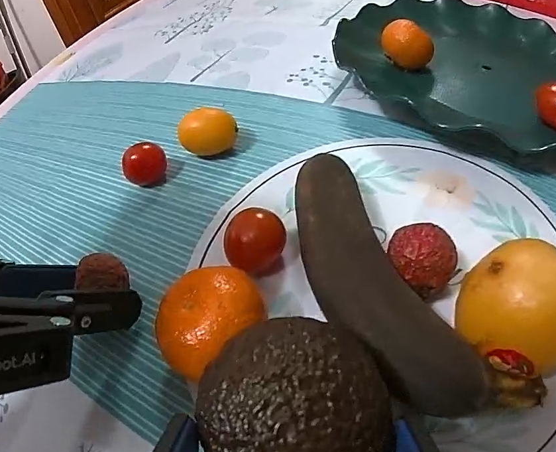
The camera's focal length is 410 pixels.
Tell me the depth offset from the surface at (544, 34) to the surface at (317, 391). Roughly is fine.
-19 cm
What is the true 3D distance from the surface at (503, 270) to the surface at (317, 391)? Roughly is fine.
8 cm
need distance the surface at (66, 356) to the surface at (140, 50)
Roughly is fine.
40 cm
